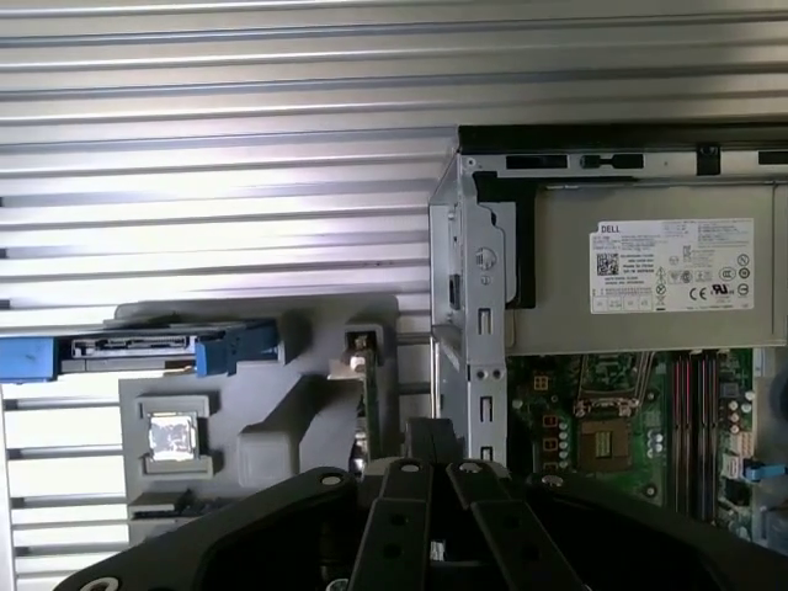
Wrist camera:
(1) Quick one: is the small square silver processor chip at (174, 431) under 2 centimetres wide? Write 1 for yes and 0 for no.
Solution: 0
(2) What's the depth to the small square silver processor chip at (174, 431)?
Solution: The small square silver processor chip at (174, 431) lies at roughly 363 millimetres from the camera.
